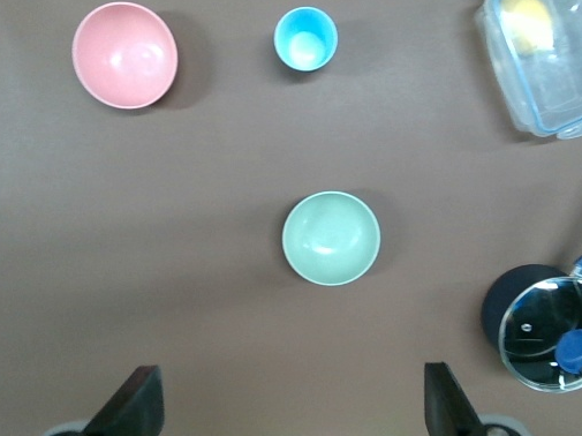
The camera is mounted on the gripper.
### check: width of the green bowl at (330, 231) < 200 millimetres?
yes

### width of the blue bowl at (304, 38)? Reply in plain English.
That'd be about 82 millimetres.

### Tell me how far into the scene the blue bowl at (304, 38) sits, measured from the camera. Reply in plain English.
That's 623 millimetres.

